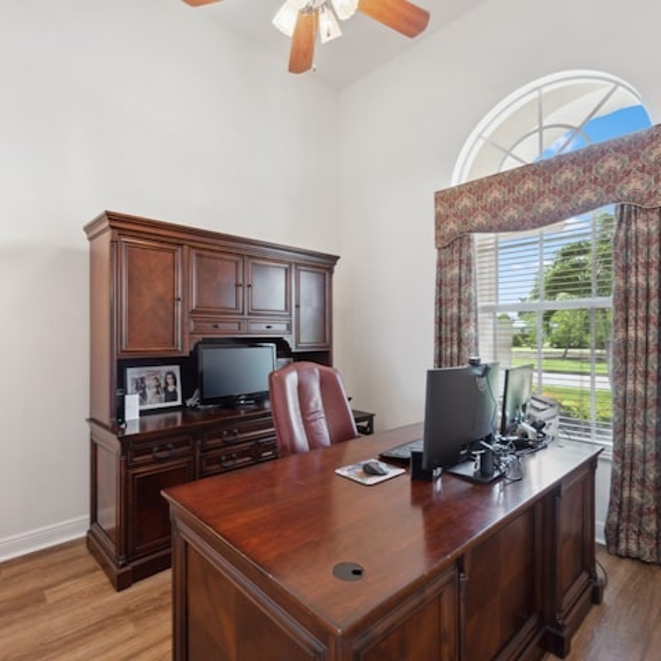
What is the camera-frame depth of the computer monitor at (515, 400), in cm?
216.3
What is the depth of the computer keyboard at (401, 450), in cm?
191.0
